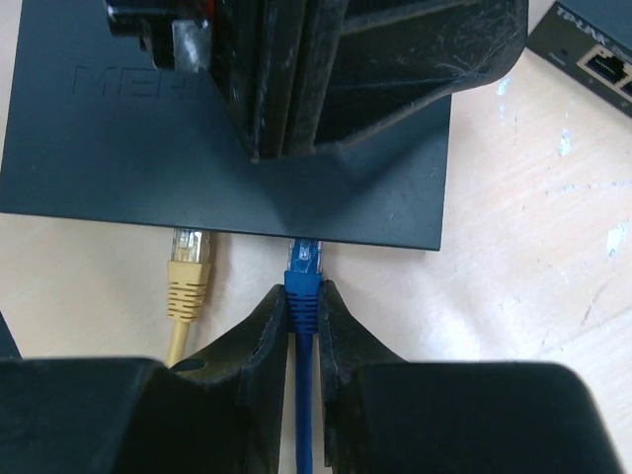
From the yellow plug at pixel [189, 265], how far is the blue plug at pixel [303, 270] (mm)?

42 millimeters

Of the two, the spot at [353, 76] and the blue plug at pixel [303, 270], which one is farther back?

the blue plug at pixel [303, 270]

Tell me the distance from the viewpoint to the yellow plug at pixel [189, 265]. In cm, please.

14.1 centimeters

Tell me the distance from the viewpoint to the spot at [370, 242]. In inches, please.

5.0 inches

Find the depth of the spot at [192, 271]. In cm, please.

14.1 centimeters

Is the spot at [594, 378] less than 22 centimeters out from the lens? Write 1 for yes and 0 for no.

1

